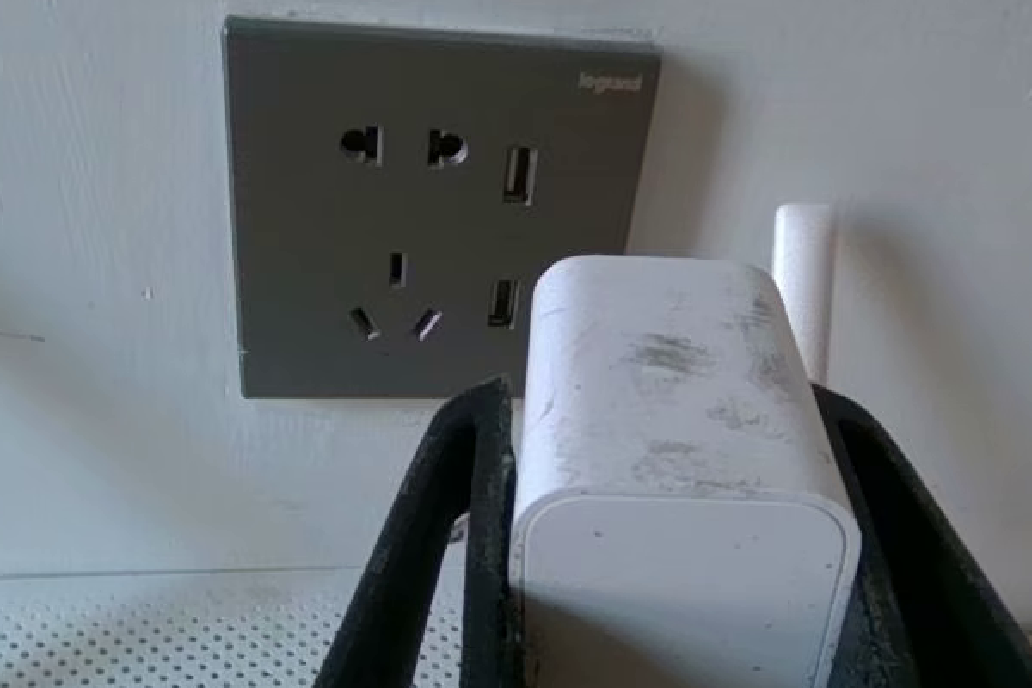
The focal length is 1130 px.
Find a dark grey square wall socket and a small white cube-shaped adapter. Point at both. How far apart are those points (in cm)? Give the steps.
Dark grey square wall socket: at (348, 262), depth: about 25.5 cm
Small white cube-shaped adapter: at (680, 523), depth: about 9.2 cm
Offset across the image: about 7.7 cm
Depth offset = 25.5 - 9.2 = 16.3 cm
Straight-line distance = sqrt(offset across the image^2 + depth offset^2) = sqrt(7.7^2 + 16.3^2) = 18.0 cm
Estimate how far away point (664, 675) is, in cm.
10.1
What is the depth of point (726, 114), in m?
0.26
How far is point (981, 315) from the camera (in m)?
0.31
